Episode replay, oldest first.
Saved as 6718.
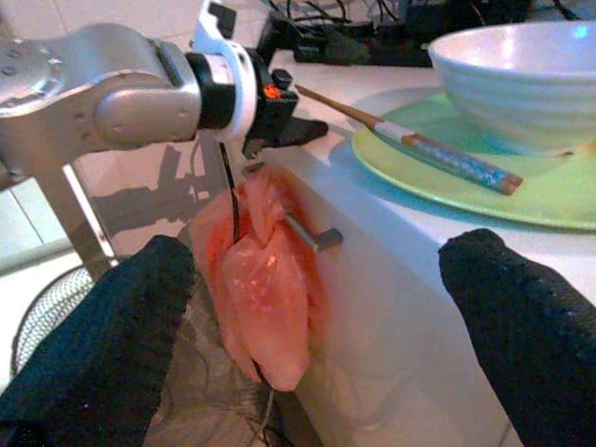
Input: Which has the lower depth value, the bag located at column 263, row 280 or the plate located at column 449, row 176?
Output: plate
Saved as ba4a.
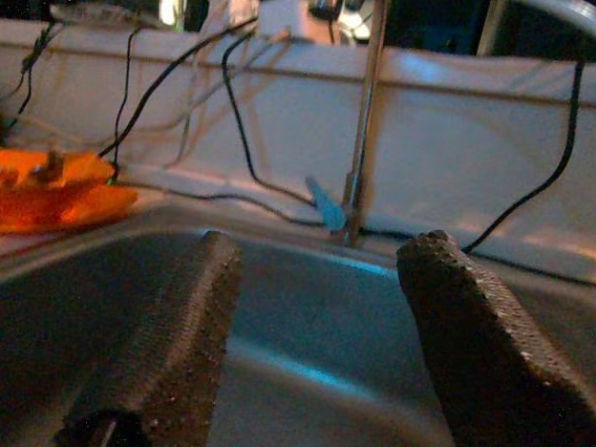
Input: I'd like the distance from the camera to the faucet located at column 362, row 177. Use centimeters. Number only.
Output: 45.8
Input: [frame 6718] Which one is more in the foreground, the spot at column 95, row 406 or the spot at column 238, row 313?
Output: spot at column 95, row 406
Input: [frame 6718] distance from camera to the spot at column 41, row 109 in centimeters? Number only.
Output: 18.6
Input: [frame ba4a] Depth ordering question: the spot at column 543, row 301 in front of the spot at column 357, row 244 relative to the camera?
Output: yep
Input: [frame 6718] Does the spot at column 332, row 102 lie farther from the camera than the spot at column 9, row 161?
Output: yep
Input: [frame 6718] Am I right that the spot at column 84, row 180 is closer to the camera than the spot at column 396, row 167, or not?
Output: nope
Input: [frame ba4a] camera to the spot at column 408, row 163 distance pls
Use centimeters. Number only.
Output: 47.3
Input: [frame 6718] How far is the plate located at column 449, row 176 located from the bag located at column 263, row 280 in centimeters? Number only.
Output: 22.6
